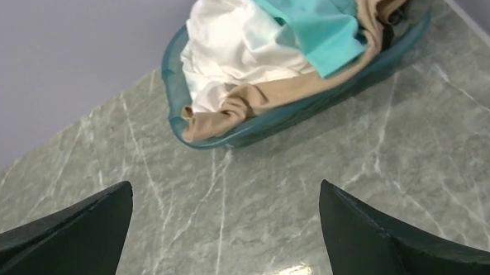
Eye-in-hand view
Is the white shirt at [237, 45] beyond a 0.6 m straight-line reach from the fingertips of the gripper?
No
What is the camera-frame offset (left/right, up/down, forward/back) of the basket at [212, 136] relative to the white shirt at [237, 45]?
0.032 m to the left; 0.121 m down; 0.011 m back
